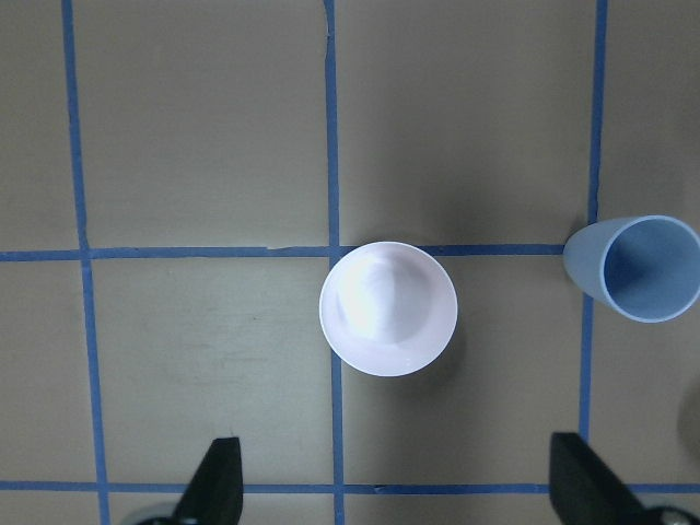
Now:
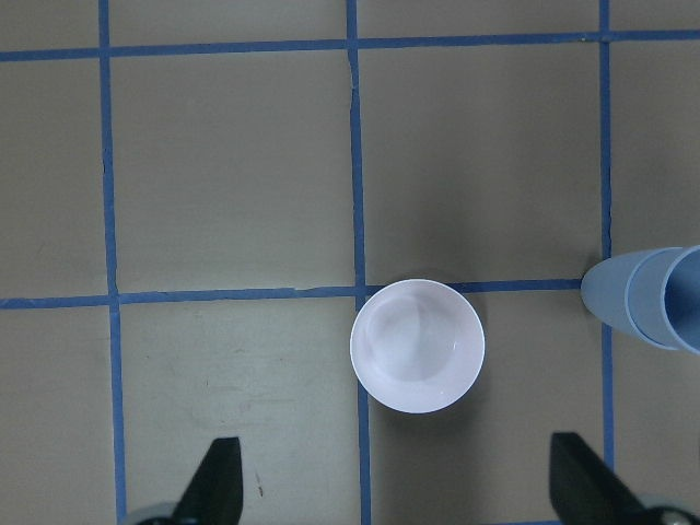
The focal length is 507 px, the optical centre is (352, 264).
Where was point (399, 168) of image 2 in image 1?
[378, 124]
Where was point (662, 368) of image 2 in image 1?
[643, 337]
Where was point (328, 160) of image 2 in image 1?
[303, 113]
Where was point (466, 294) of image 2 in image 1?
[443, 258]
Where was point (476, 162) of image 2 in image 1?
[459, 118]
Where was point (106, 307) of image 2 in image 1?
[78, 262]
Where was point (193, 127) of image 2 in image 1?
[161, 76]
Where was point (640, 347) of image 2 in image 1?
[622, 315]
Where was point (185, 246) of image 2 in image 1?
[155, 202]
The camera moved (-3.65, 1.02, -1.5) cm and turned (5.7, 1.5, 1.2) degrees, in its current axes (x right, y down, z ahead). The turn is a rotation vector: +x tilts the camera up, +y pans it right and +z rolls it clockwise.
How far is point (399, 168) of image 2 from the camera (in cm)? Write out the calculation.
Match in image 1: (378, 124)
Lens distortion: small
Corrected for the turn = (378, 124) rotated by (-5.7, -1.5, -1.2) degrees = (362, 177)
Parallax in x = 362 - 399 = -37 px
Pixels from centre = 362 - 352 = 10 px
Depth = (focal length × move right - pixels from centre × move ahead) / parallax = (507 × (-3.65) - 10 × (-1.5)) / (-37) = (-1850.55 - (-15)) / (-37) = -1835.55 / (-37) = 49.6 cm
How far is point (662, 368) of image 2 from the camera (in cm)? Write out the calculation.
Match in image 1: (643, 337)
Lens distortion: small
Corrected for the turn = (643, 337) rotated by (-5.7, -1.5, -1.2) degrees = (633, 382)
Parallax in x = 633 - 662 = -29 px
Pixels from centre = 633 - 352 = 281 px
Depth = (focal length × move right - pixels from centre × move ahead) / parallax = (507 × (-3.65) - 281 × (-1.5)) / (-29) = (-1850.55 - (-421.5)) / (-29) = -1429.05 / (-29) = 49.3 cm
